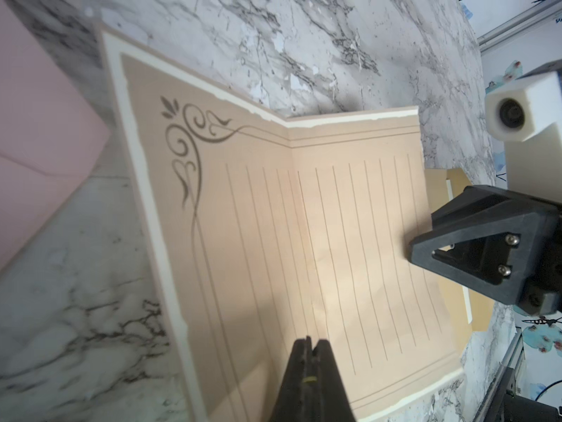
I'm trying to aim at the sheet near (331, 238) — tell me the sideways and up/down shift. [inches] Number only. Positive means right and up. 0.6, 0.5
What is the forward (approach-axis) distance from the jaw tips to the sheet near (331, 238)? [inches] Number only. 2.4
